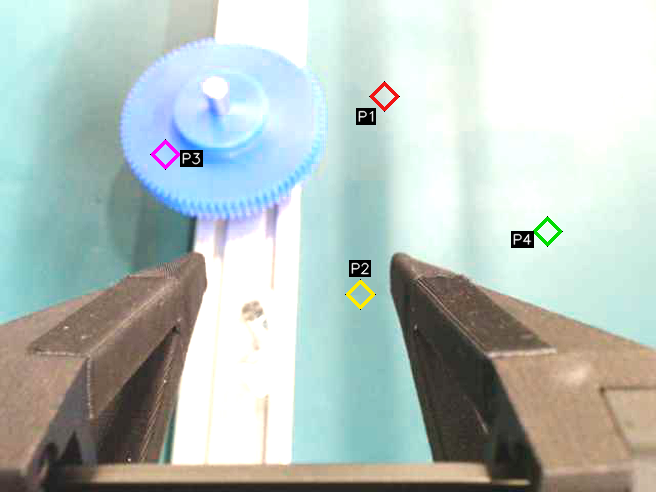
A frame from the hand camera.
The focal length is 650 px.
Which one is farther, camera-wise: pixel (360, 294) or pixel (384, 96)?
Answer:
pixel (384, 96)
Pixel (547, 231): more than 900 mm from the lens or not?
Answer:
nope
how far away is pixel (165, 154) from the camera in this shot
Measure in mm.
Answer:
372
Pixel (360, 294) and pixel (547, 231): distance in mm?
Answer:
124
